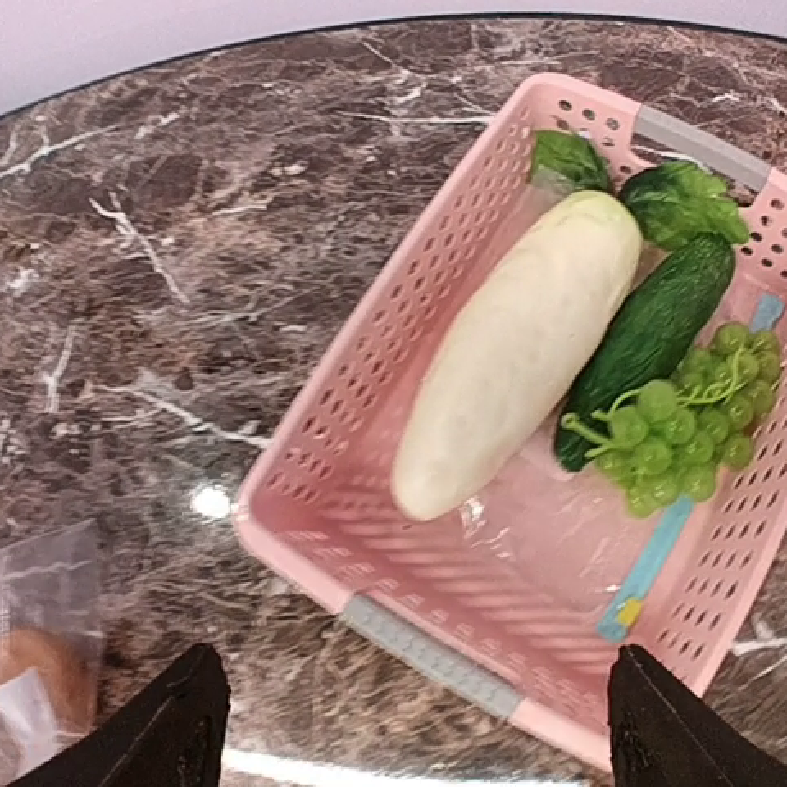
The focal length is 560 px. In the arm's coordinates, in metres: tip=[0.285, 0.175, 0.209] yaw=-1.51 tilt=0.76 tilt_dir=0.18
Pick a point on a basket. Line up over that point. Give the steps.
Basket: pixel (487, 597)
Where the gripper would land: (462, 610)
Error right in the picture ≈ 0.012 m
Error up in the picture ≈ 0.005 m
Picture right, in the arm's axes = (cos(yaw), sin(yaw)) = (cos(-1.51), sin(-1.51)) = (0.061, -0.998)
Picture up, in the arm's axes = (-sin(yaw), cos(yaw)) = (0.998, 0.061)
Move = error right × picture right + error up × picture up = 0.012 × (0.061, -0.998) + 0.005 × (0.998, 0.061) = (0.006, -0.012) m
Target = tip + move = (0.285, 0.175) + (0.006, -0.012) = (0.291, 0.163) m
Length of the move = √(0.006² + (-0.012)²) = 0.013 m
Lined up already (within 0.02 m)? 0.013 < 0.02, so yes
